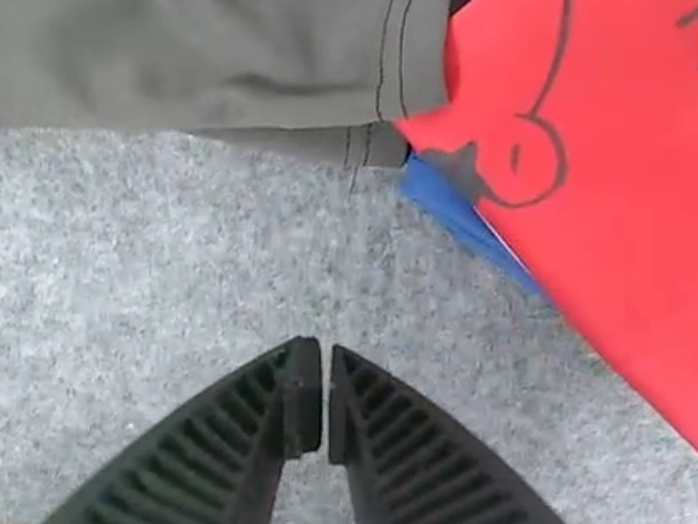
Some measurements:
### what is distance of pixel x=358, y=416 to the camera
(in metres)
0.117 m

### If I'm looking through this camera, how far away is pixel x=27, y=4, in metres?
0.233 m

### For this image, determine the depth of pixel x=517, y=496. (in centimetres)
9.5 cm

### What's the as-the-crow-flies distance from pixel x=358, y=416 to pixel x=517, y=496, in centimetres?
3.0 cm

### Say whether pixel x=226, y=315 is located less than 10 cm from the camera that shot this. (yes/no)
No

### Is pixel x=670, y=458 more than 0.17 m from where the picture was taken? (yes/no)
Yes

